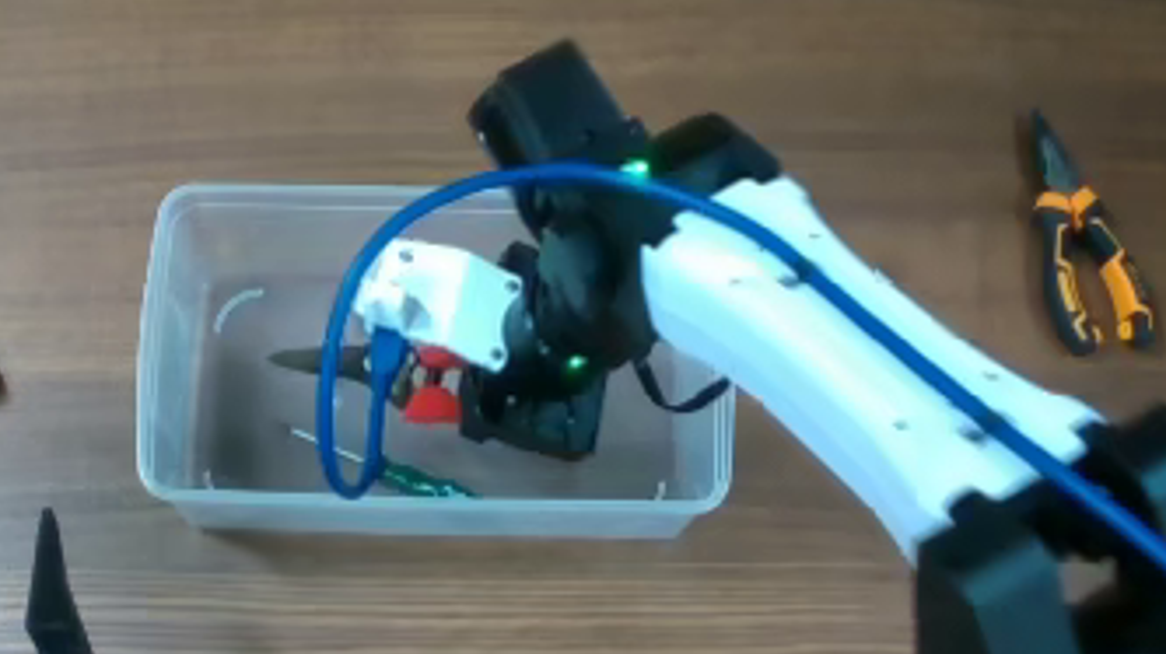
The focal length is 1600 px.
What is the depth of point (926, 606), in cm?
48.8
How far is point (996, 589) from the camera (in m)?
0.46
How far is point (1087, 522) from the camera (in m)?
0.51
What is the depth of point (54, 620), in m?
0.70
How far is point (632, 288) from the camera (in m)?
0.63
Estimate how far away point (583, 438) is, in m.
0.78
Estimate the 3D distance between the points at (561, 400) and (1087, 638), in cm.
32.2
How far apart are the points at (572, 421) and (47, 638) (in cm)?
26.8
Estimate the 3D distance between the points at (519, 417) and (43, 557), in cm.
23.2
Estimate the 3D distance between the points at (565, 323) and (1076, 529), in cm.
27.3
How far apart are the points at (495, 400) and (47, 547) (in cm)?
22.1
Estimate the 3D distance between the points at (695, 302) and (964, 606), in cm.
17.5
